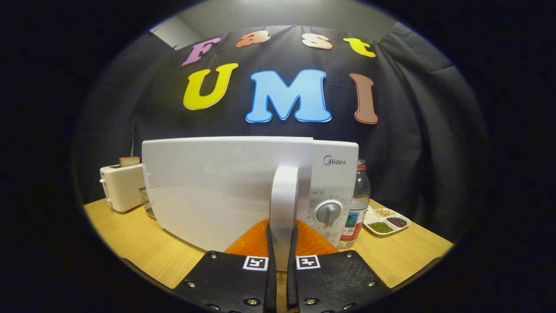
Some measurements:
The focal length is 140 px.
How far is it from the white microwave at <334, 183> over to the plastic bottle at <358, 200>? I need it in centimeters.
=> 8.5 centimeters.
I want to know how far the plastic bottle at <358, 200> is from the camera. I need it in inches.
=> 8.5 inches.
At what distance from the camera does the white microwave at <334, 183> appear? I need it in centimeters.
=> 18.0 centimeters.
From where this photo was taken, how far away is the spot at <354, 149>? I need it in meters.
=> 0.173 meters.
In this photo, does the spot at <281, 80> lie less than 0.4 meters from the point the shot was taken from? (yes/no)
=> No.
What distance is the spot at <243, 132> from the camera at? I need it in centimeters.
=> 55.5 centimeters.
